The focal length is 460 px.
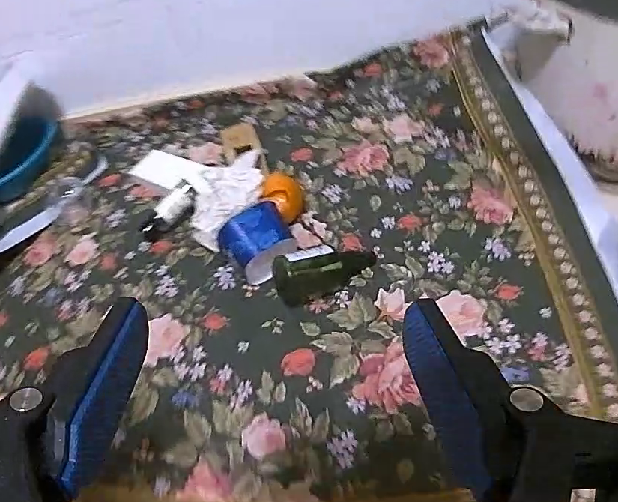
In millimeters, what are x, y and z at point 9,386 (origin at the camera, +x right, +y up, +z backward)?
(-281, -140, -357)

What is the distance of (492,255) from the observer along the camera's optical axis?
39.2 centimetres

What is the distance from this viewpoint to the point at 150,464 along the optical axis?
0.307 m

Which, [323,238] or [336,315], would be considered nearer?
[336,315]

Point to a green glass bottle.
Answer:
(319,274)

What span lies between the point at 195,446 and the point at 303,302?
151 millimetres

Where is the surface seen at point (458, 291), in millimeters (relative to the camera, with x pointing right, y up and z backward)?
(127, -36, -375)

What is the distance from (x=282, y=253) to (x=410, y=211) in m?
0.140

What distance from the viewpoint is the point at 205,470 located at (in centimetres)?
30.1

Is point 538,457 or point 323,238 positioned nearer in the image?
point 538,457

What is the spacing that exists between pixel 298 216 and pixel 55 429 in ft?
1.310

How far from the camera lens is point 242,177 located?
42.8 cm

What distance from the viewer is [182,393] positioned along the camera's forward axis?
34.6 cm

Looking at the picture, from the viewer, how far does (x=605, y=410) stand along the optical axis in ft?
0.911

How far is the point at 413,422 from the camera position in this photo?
0.308 metres

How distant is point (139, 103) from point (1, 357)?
403 millimetres

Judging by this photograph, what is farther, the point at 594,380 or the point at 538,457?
the point at 594,380

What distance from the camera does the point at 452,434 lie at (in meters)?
0.082
